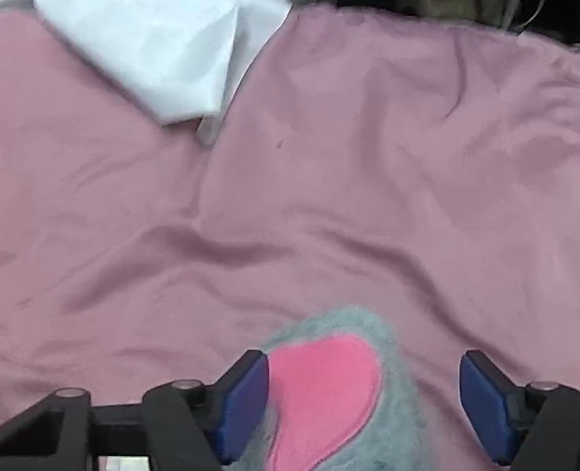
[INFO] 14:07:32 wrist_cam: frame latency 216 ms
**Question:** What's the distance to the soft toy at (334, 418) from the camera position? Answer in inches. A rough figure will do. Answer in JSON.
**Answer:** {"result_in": 6}

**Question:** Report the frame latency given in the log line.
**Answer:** 216 ms

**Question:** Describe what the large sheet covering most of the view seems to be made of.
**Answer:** It seems to be made of a soft, smooth woven fabric.

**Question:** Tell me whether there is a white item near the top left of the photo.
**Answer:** Yes, there is.

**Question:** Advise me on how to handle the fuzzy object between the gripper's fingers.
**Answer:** Close the fingers gently around it, since it looks soft and would squash easily.

